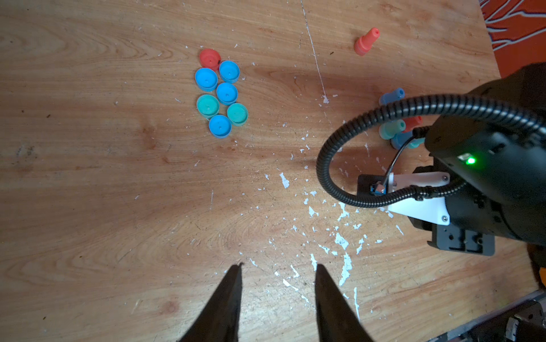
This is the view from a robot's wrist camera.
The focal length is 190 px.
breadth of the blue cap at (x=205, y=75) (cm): 2.7
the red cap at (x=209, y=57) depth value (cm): 24.7
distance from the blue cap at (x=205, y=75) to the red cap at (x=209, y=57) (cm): 2.5
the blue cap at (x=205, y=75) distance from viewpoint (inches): 9.5
